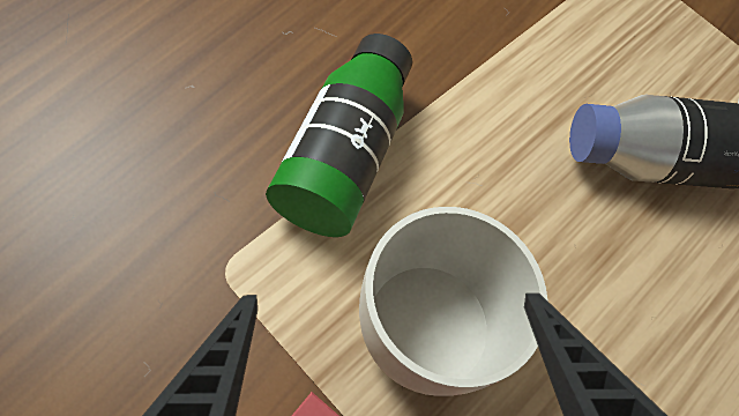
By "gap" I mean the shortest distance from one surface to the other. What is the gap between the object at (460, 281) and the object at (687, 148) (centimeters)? Approximately 8.1 centimetres.
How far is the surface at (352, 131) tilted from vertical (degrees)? Approximately 77°.
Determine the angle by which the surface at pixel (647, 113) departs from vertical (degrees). Approximately 64°.
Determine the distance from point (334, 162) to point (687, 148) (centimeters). Approximately 17.5 centimetres.
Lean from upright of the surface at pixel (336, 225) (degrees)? Approximately 0°.
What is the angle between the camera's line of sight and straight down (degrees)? Approximately 26°.
